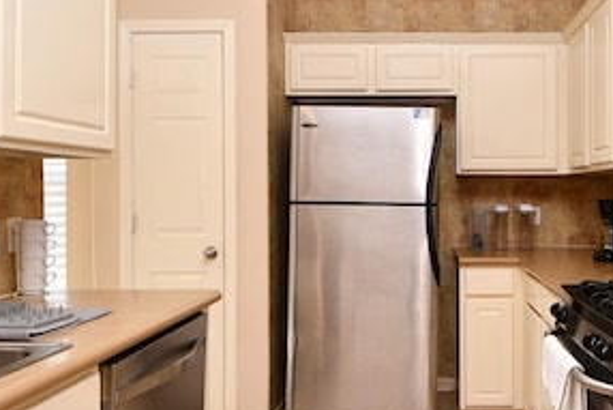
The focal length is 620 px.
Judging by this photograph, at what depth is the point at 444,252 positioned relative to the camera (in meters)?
3.75

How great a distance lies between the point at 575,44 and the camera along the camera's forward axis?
3055 mm

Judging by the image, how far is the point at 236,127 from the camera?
10.8ft

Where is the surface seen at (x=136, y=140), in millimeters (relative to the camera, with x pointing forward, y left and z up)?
(3397, 839, 333)

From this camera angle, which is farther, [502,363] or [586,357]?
[502,363]

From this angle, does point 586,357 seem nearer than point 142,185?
Yes

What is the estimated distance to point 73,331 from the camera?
164 centimetres

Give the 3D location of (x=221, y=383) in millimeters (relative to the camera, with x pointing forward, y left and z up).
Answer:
(3324, 402, -909)

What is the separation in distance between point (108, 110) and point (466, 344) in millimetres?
2053

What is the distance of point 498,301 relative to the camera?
3.11m

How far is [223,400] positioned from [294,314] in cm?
58

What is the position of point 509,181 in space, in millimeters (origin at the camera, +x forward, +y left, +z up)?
(3648, -1253, 145)

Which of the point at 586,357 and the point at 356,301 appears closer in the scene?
the point at 586,357

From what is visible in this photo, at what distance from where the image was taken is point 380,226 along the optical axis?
3.11 metres

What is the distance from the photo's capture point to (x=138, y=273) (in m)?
3.40

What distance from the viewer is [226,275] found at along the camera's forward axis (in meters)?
3.31

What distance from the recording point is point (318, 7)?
392cm

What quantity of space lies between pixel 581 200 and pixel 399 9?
164 centimetres

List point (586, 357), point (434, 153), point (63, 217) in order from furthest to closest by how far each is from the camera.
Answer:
1. point (63, 217)
2. point (434, 153)
3. point (586, 357)

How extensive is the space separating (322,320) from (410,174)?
0.86 meters

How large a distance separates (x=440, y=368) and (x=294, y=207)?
1.44 metres

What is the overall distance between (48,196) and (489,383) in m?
2.86

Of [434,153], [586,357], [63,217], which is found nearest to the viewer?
[586,357]
